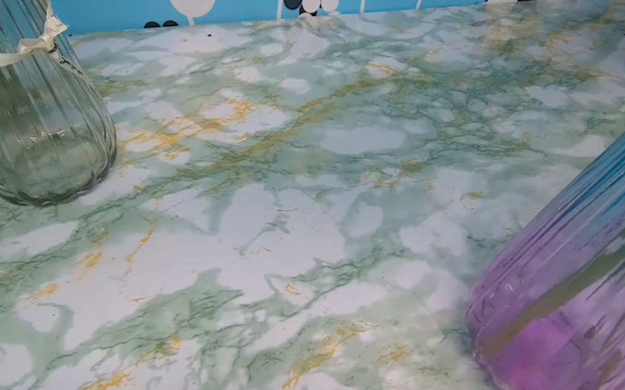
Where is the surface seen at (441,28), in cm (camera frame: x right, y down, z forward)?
(18.0, -21.3, 60.1)

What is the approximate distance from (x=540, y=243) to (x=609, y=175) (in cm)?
4.4

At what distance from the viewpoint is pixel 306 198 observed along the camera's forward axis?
360 millimetres

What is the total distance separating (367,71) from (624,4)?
1.691 feet

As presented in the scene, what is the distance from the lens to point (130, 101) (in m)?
0.434

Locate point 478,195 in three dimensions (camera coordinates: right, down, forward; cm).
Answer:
(15.1, 0.2, 37.9)

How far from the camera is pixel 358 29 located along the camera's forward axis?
1.906 ft

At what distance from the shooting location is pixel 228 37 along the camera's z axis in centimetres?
53.9

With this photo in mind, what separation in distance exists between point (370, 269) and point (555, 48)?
0.466 meters

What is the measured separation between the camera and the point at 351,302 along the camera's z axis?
0.293 metres

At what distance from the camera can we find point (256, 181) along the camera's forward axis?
36.9 cm

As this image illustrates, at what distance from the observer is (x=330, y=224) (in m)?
0.342

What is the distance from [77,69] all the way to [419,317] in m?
0.297

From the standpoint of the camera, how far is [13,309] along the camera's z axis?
269 millimetres

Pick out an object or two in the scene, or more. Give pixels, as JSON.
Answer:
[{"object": "clear glass vase", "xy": [7, 83]}]

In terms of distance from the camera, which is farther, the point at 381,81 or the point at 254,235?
the point at 381,81

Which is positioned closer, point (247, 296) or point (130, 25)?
point (247, 296)
